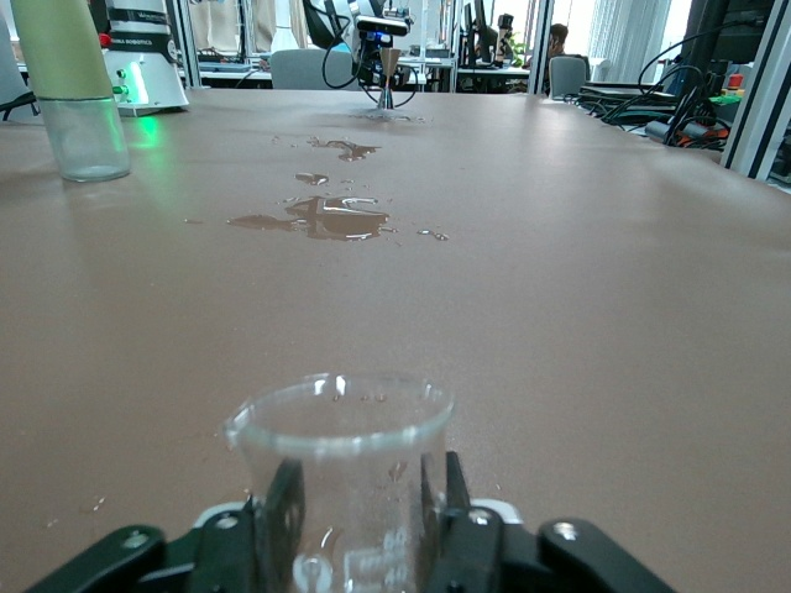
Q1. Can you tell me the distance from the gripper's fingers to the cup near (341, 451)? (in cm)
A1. 4.0 cm

